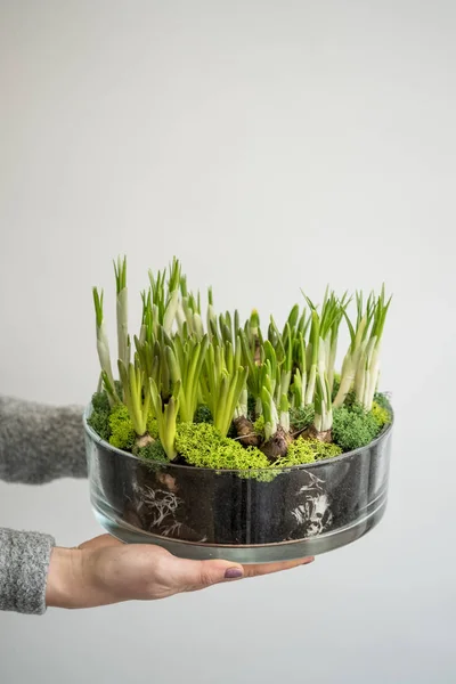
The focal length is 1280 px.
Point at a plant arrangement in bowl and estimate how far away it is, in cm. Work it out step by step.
Pixel: (239, 425)
Endpoints: (87, 409), (390, 439)
Size in the image = √((390 - 87)² + (439 - 409)²) = 304 px
Actual size ≈ 22.9 cm
Distance from the camera = focal length × actual size / size in the image = 1280 × 22.9 / 304 = 96.4 cm
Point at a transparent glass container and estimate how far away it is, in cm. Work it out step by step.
Pixel: (239, 503)
Endpoints: (91, 501), (385, 505)
Size in the image = √((385 - 91)² + (505 - 501)²) = 294 px
Actual size ≈ 21.6 cm
Distance from the camera = focal length × actual size / size in the image = 1280 × 21.6 / 294 = 94.0 cm
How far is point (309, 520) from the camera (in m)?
0.941
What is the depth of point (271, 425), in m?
0.951
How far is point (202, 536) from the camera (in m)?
0.941
